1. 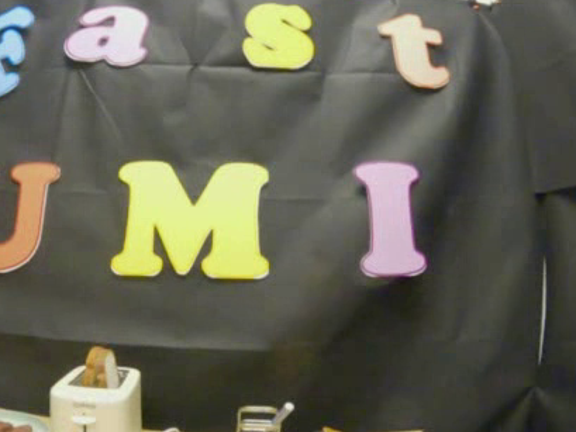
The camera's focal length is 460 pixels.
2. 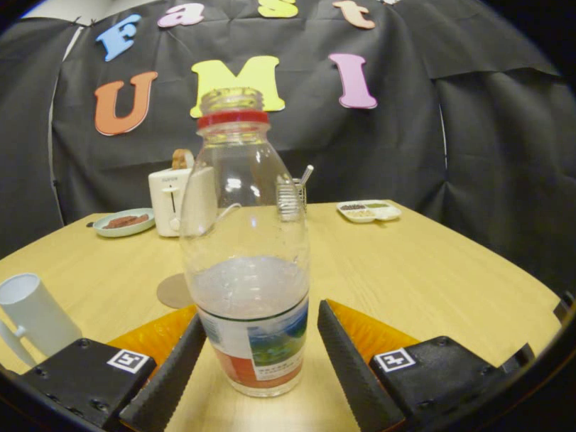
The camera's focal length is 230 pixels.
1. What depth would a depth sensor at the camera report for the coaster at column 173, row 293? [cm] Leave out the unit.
24.1
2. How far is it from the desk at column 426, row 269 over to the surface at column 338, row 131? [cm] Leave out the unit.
63.2
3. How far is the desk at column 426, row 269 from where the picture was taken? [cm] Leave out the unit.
30.3
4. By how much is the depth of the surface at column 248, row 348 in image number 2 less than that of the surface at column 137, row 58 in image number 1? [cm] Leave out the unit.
100.9
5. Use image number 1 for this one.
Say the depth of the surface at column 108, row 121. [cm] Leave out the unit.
105.1
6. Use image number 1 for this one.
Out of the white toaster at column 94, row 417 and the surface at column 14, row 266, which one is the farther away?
surface at column 14, row 266
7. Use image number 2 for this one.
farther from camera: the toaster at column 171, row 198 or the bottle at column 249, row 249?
toaster
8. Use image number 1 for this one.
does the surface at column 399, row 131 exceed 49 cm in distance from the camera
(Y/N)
Y
